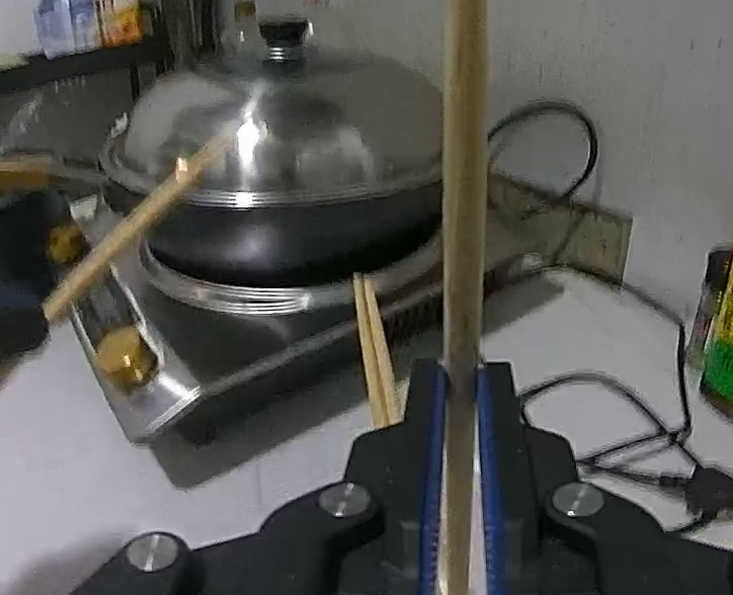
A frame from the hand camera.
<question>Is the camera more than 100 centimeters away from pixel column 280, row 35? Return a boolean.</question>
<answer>False</answer>
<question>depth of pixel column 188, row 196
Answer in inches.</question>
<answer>That's 15.9 inches.</answer>
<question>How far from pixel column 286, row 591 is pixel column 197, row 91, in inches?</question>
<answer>17.6 inches</answer>
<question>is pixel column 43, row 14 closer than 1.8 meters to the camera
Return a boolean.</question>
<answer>True</answer>
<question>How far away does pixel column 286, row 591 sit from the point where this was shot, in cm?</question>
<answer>6.8 centimeters, roughly.</answer>
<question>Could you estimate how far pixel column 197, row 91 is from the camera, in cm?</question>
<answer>I'd say 45.3 centimeters.</answer>
